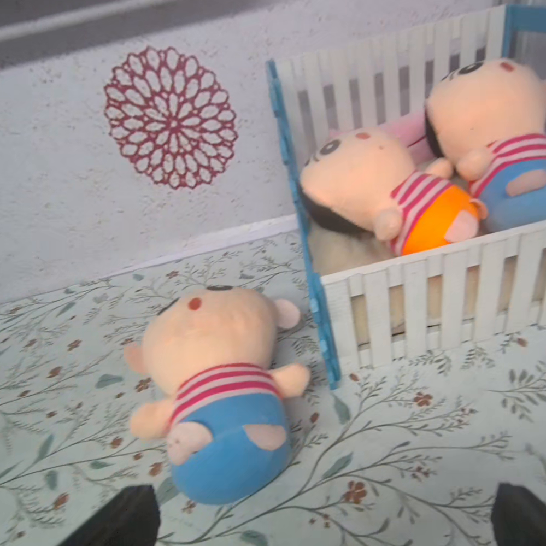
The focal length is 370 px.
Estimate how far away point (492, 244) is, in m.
0.281
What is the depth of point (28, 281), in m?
0.595
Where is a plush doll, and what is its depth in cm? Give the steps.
Location: (206, 351)
Opposite edges: (210, 286), (228, 502)
Apparent size = √((228 - 210)² + (502 - 286)²) = 217 px
Real size ≈ 15.5 cm
Distance = focal length · real size / apparent size = 370 · 15.5 / 217 = 26.4 cm
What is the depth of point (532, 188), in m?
0.297
